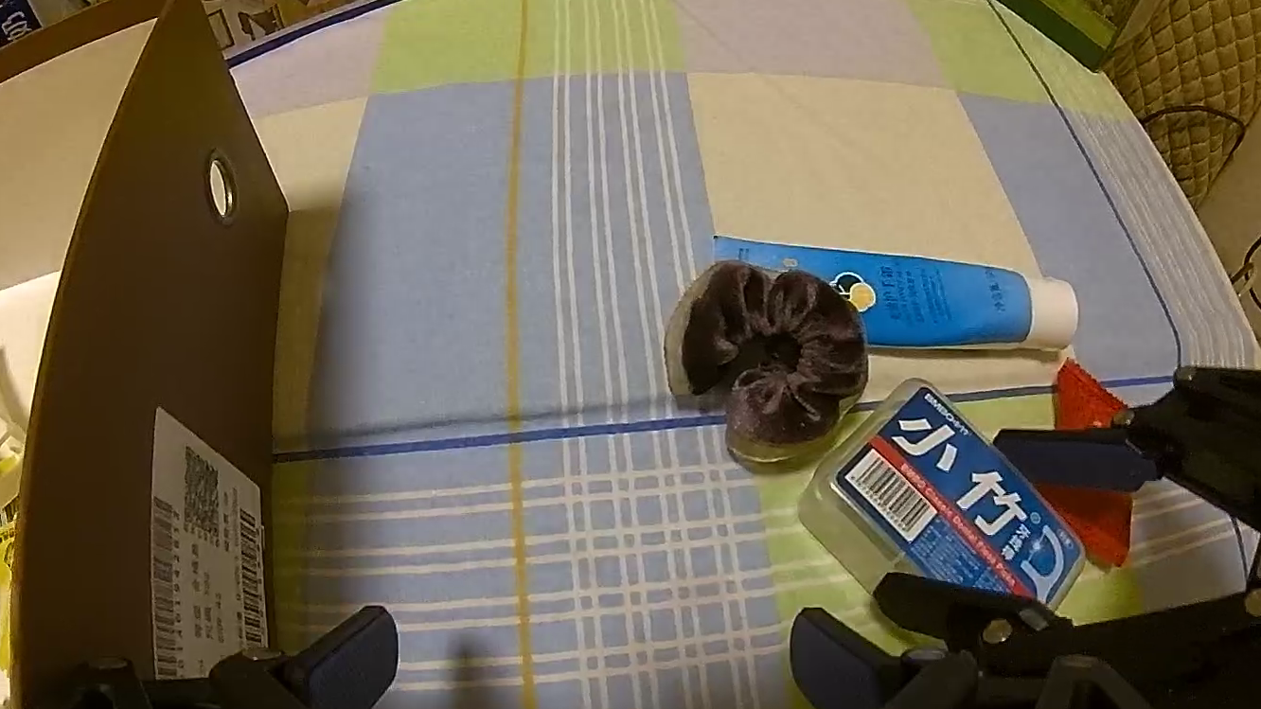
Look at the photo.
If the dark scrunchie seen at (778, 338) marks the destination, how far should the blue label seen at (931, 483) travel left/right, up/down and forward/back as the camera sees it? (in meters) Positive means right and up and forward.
[-0.042, 0.043, 0.017]

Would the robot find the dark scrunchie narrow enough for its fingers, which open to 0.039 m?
No

